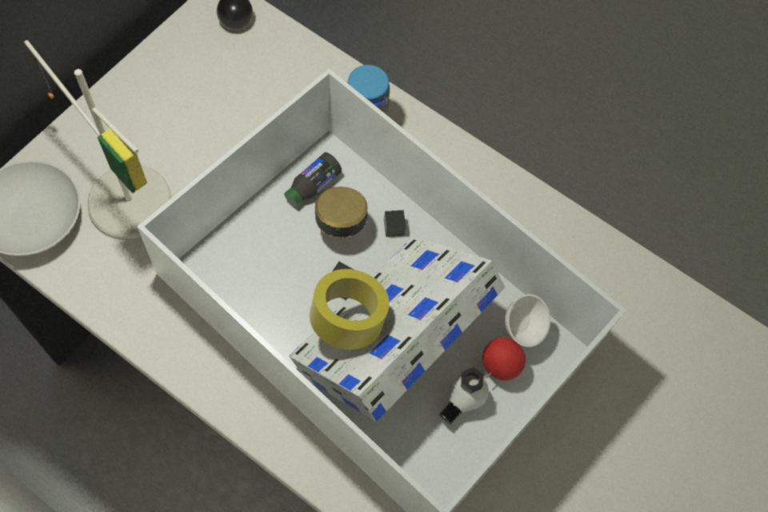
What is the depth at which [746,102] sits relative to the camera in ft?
8.908

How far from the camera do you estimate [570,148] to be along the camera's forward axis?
8.561 ft

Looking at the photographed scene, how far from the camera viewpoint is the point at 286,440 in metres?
1.387

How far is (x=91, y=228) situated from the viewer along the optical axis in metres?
1.517

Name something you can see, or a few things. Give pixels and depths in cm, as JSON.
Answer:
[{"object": "bowl", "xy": [527, 320], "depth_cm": 145.0}, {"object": "can", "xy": [341, 212], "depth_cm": 146.2}]

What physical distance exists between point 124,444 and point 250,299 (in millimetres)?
895

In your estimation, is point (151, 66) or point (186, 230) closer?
point (186, 230)

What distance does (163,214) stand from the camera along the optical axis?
135.7cm

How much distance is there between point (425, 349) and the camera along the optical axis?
4.292 ft

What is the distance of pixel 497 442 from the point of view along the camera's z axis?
1.402m

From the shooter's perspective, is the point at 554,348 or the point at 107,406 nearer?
the point at 554,348

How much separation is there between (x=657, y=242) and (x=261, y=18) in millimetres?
1312

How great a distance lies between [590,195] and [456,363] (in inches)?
48.67

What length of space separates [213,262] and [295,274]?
0.449 ft

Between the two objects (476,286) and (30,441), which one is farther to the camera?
(30,441)

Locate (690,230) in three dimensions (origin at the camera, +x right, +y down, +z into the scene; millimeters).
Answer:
(844, -69, 2519)

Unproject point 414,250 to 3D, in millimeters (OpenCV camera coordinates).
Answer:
(49, -10, 1462)

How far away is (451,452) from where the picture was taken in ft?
4.563
